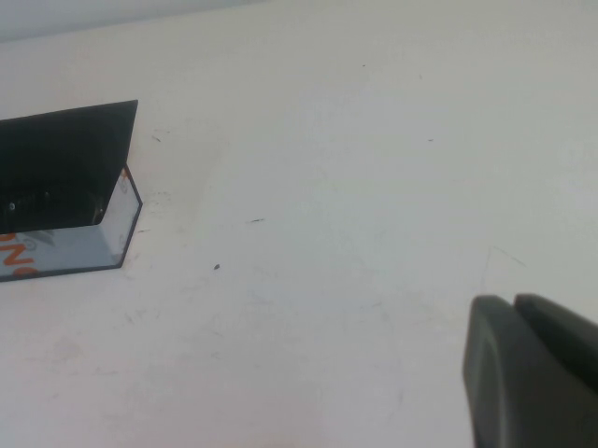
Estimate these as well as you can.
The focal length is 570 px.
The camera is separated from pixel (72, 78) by 0.621 m.
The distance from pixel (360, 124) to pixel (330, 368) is 0.235 m.
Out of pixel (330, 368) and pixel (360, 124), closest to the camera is pixel (330, 368).
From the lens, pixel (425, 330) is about 0.286 m away.
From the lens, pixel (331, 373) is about 0.276 m away.
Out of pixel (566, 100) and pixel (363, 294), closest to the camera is pixel (363, 294).
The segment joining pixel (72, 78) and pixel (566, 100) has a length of 0.491 m.
